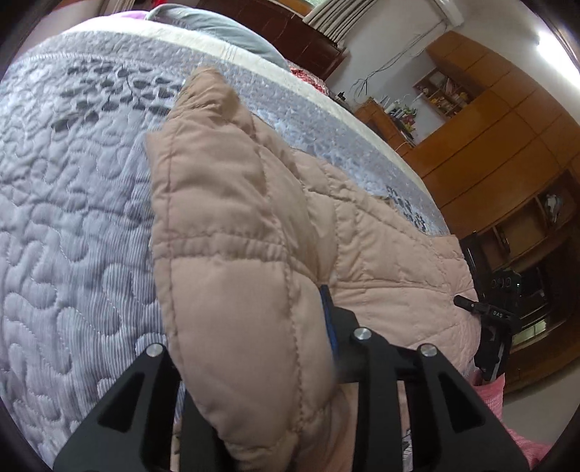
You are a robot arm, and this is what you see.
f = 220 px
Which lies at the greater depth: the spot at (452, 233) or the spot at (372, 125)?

That would be the spot at (372, 125).

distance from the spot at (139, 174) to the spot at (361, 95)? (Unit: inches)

The distance is about 127.5 inches.

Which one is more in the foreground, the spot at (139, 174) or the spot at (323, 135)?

That's the spot at (139, 174).

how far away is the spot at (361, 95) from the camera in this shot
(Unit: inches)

That's 98.8 inches.

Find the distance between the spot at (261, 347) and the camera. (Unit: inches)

I'd say 2.6 inches.

